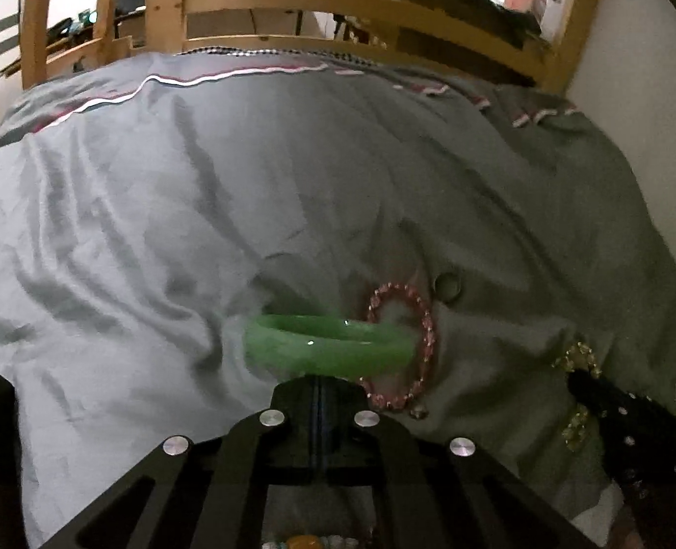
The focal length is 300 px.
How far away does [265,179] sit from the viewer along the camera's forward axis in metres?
0.20

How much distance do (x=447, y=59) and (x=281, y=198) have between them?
2.661 ft

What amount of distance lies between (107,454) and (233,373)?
0.235 ft

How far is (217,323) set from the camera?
134mm

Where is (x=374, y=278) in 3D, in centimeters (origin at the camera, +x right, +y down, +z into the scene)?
(2.2, 0.3, 17.9)

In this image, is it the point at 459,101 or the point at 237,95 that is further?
the point at 459,101

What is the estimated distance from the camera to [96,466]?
7.6 cm

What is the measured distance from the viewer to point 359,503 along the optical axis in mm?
104

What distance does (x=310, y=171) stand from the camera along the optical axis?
214mm

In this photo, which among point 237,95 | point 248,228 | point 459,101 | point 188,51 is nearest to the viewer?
point 248,228

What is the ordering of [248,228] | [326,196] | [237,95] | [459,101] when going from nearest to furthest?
1. [248,228]
2. [326,196]
3. [237,95]
4. [459,101]

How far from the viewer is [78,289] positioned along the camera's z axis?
0.12 meters

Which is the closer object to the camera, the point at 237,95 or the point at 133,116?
the point at 133,116

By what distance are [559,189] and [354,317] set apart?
34.9cm

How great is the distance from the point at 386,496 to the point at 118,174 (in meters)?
0.24

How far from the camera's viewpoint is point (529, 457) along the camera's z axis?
12.7cm

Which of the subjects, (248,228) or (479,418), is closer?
(479,418)

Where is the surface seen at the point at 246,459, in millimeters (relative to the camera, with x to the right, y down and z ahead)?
(-21, 43, 59)

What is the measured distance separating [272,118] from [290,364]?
23.2 cm

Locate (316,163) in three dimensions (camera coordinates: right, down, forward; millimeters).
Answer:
(-16, -86, 222)

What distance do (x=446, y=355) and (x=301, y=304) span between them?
0.280 ft

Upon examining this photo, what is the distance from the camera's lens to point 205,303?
0.14 m

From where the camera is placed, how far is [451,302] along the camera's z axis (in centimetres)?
18.5
